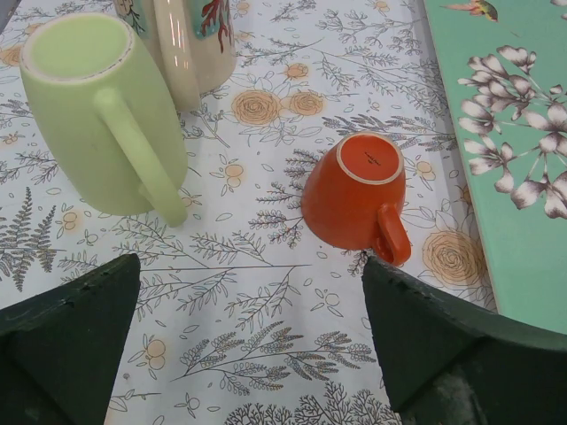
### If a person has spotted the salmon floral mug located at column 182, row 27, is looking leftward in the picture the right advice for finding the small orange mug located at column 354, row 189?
no

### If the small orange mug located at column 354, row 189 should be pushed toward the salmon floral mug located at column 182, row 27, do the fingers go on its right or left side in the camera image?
right

